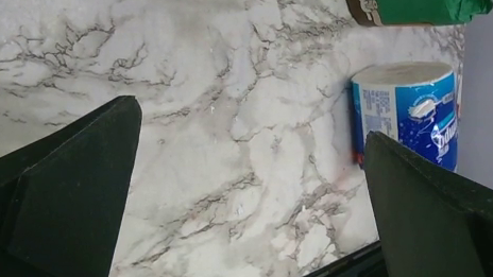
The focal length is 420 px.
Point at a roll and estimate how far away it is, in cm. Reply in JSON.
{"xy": [405, 100], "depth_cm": 41.5}
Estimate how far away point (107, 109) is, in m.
0.14
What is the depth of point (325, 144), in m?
0.45
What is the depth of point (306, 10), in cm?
41.3
